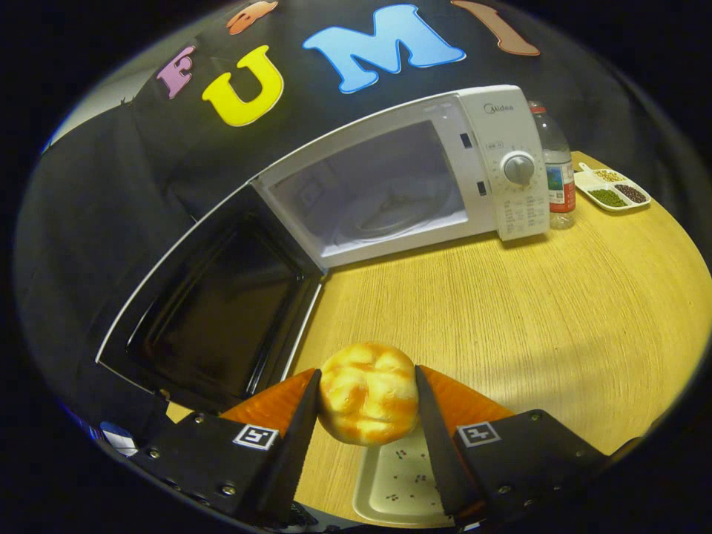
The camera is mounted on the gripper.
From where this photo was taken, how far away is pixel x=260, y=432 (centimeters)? 6 centimeters
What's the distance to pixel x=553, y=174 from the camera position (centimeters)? 21 centimeters
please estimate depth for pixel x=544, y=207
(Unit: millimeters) 234 millimeters
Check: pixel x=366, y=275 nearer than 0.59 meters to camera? yep
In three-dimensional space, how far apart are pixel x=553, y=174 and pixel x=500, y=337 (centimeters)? 25 centimeters
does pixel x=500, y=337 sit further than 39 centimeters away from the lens nope
